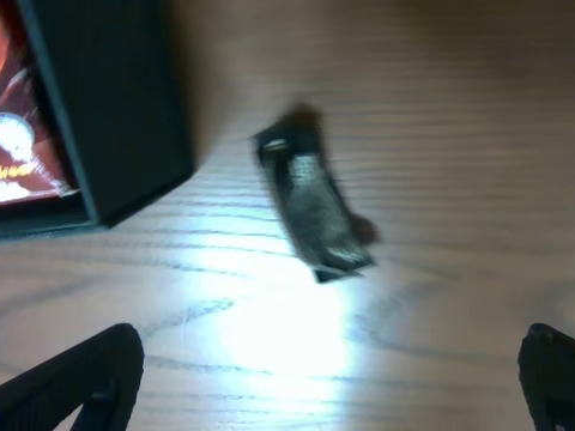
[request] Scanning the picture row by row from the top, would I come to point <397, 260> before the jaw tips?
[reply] Yes.
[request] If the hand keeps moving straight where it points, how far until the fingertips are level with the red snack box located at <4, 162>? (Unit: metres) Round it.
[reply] Approximately 0.03 m.
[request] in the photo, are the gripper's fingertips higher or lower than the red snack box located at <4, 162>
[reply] Lower.
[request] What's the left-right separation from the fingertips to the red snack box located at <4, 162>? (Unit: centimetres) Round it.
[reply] Left: 9 cm.
